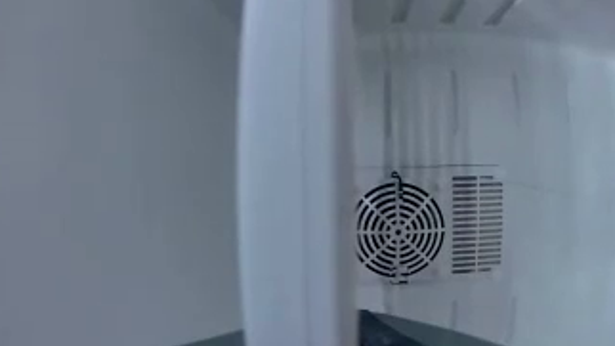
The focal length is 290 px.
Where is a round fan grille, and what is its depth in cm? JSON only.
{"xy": [403, 230], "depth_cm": 24.2}
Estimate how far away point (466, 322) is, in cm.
24.7
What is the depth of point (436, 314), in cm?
24.6
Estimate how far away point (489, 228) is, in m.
0.243
